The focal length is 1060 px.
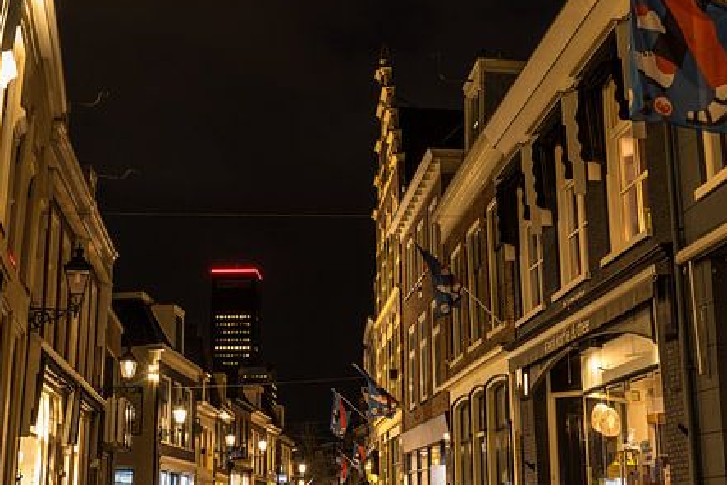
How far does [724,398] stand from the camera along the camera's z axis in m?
11.4

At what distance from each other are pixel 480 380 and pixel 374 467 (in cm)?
2141

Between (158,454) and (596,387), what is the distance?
28406 millimetres

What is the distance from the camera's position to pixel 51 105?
2174 cm

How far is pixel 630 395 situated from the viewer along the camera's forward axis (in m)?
15.0

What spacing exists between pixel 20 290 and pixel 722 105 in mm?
13304

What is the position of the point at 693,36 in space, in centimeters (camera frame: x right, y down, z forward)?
(285, -179, 946)

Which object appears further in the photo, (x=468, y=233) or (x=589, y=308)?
(x=468, y=233)

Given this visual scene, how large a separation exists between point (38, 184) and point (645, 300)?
1260 cm

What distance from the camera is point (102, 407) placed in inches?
1203

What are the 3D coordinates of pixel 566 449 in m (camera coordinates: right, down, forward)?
(3.35, 3.44, 17.88)

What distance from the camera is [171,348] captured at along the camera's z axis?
45063 mm

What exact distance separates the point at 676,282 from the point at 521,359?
6685mm

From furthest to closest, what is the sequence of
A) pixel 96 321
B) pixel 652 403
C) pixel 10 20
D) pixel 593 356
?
pixel 96 321, pixel 593 356, pixel 652 403, pixel 10 20

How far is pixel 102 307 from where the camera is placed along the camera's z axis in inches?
1264

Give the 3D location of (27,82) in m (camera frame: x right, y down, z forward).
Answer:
(-5.87, -2.79, 18.11)

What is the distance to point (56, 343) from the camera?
23.8 m

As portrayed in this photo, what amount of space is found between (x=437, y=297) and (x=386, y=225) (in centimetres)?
1651

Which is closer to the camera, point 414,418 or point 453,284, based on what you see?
point 453,284

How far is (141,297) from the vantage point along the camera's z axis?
43.4 meters

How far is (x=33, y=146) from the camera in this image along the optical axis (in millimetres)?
19383

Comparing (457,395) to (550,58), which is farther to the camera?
(457,395)

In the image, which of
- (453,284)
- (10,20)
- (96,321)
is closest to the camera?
(10,20)
